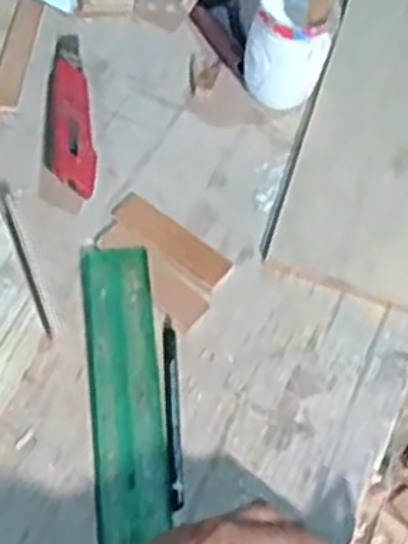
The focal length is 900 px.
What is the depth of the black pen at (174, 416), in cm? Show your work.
Opposite edges: (168, 320), (177, 512)
Real span parallel to the image plane: about 12.4 cm
Span in pixels = sqrt((177 - 168)^2 + (512 - 320)^2) = 192 px
Distance = focal length * real span / span in pixels = 900 * 12.4 / 192 = 58.1 cm
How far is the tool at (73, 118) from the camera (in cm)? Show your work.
Opposite edges: (72, 35), (72, 193)
Real span parallel to the image plane: about 12.5 cm
Span in pixels = 193 - 35 = 158 px
Distance = focal length * real span / span in pixels = 900 * 12.5 / 158 = 71.2 cm
